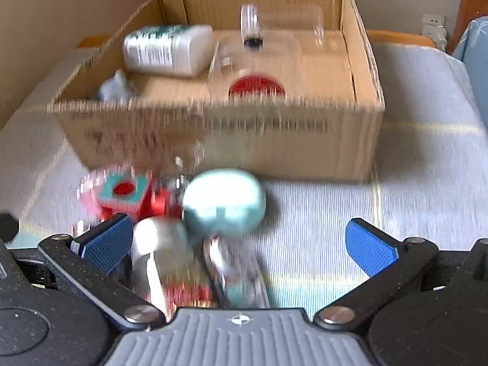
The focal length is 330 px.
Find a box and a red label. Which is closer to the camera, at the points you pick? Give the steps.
Box: pixel (319, 136), depth ≈ 20.9 cm
Red label: pixel (250, 84), depth ≈ 23.9 cm
Compare the depths: 20.9 < 23.9
Answer: box
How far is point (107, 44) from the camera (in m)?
0.304
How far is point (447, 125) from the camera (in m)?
0.276
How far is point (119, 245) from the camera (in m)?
0.113
